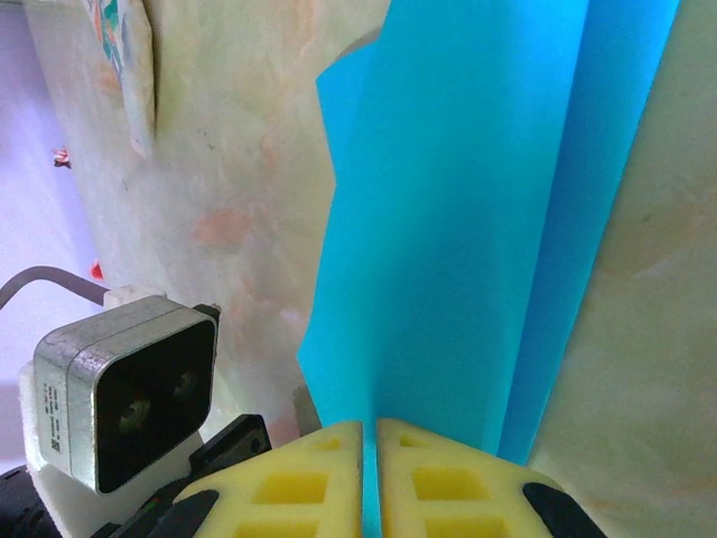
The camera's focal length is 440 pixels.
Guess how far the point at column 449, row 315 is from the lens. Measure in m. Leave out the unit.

0.097

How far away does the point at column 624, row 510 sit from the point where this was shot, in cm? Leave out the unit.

7.7

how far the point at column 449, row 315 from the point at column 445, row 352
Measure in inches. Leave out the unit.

0.4

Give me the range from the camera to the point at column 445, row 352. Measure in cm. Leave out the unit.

10.0

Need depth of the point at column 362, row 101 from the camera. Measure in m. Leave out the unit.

0.100

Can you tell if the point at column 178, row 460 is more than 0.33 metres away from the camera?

no

